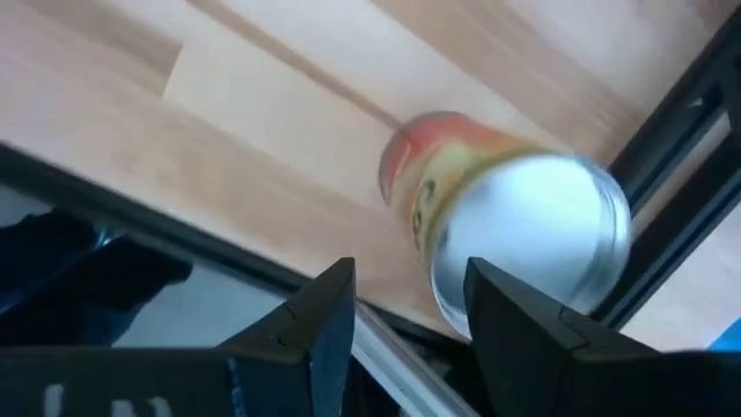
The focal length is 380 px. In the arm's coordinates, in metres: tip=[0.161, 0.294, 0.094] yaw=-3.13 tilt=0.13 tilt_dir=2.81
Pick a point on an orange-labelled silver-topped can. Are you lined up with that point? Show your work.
Orange-labelled silver-topped can: pixel (508, 220)
Going straight down, the gripper lands at: (371, 168)
Error right in the picture ≈ 0.038 m
Error up in the picture ≈ 0.006 m (measured in the arm's xy plane; from this camera angle, the point appears below the landing spot)
Picture right, in the arm's axes = (cos(yaw), sin(yaw)) = (cos(-3.13), sin(-3.13)) = (-1.000, -0.012)
Picture up, in the arm's axes = (-sin(yaw), cos(yaw)) = (0.012, -1.000)
Move = error right × picture right + error up × picture up = 0.038 × (-1.000, -0.012) + 0.006 × (0.012, -1.000) = (-0.038, -0.006) m
Goal = tip + move = (0.161, 0.294) + (-0.038, -0.006) = (0.123, 0.288) m
Length of the move = √((-0.038)² + (-0.006)²) = 0.038 m
Lined up (within 0.02 m)? 0.038 ≥ 0.02, so no
